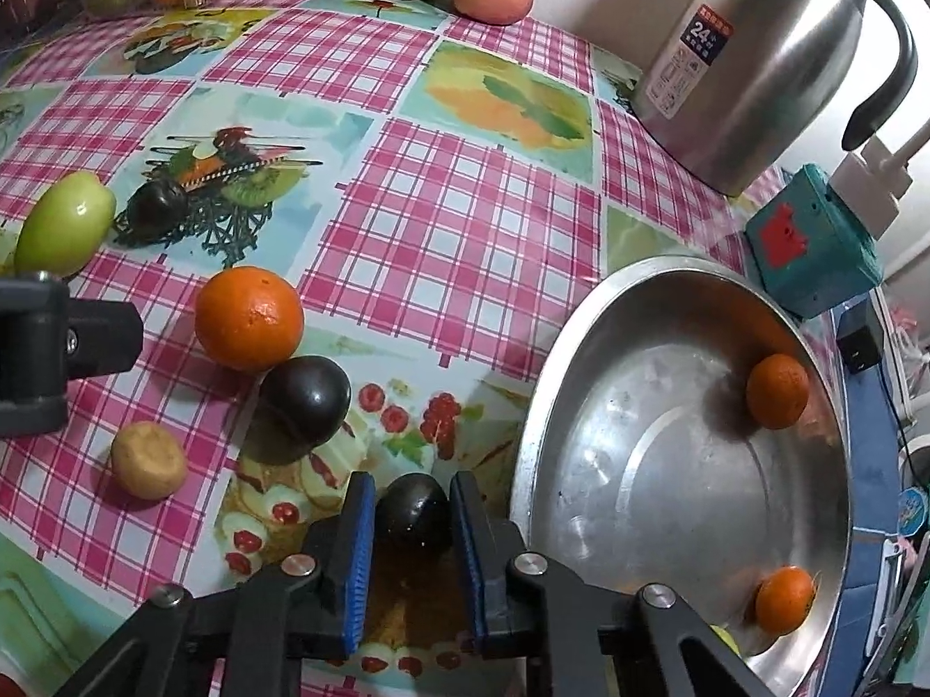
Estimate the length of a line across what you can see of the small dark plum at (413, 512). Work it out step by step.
True span ≈ 2.3 cm
Endpoints: (413, 473), (413, 549)
Apparent span = 549 − 473 = 76 px
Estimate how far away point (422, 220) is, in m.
0.18
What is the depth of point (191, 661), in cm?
5.4
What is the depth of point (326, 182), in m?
0.18
